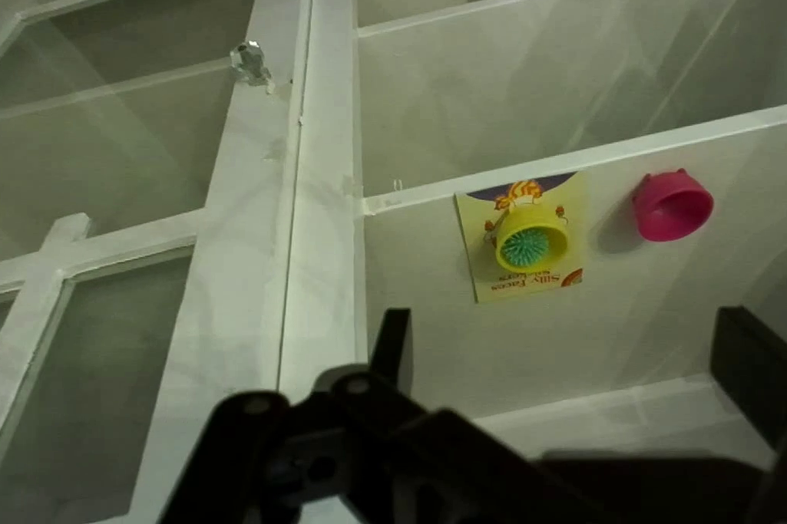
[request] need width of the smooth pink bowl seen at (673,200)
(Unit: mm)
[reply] Something like 58 millimeters.
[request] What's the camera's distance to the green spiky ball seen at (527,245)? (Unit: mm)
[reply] I'd estimate 441 millimeters.
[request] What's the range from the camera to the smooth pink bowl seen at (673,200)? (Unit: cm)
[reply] Roughly 44.7 centimeters.
